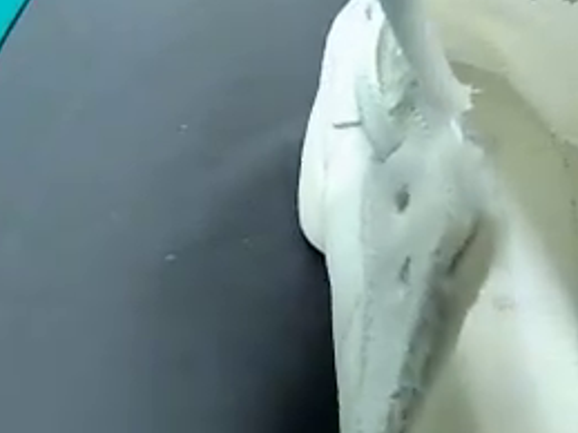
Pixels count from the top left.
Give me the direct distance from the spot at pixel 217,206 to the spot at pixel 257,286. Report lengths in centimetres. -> 3.8cm
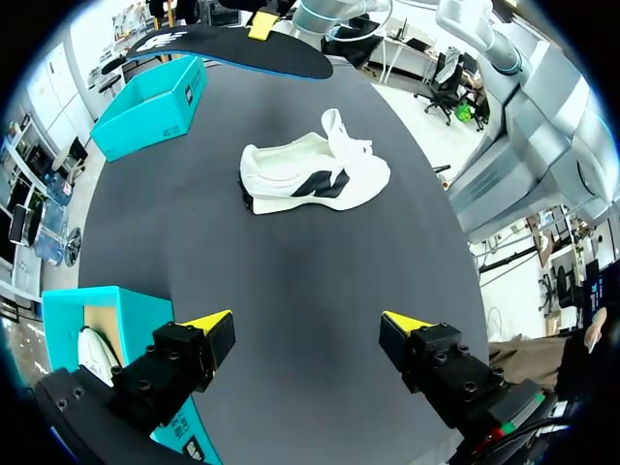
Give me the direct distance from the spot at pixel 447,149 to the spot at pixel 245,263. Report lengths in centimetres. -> 249.7cm
